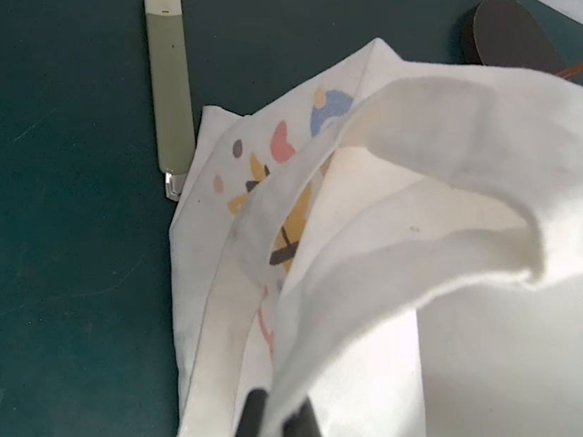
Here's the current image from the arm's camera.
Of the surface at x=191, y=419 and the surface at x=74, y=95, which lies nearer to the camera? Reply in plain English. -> The surface at x=191, y=419 is the nearer one.
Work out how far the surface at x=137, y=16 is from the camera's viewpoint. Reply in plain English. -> It's about 34.3 cm away.
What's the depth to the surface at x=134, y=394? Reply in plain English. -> Around 31.1 cm.
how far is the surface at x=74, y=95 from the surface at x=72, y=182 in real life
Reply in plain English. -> That's roughly 5.8 cm.
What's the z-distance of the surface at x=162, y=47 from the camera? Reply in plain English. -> Looks like 34.3 cm.
